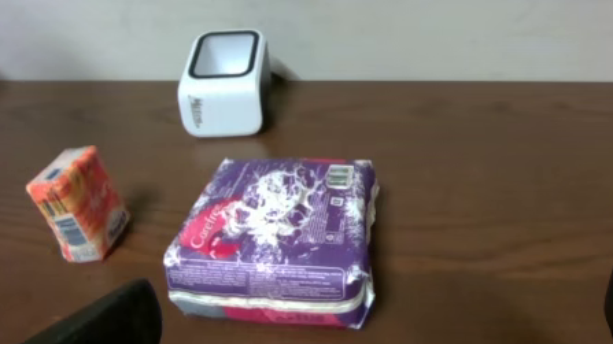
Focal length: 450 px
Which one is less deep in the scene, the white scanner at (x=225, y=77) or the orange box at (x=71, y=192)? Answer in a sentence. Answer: Of the white scanner at (x=225, y=77) and the orange box at (x=71, y=192), the lower depth value goes to the orange box.
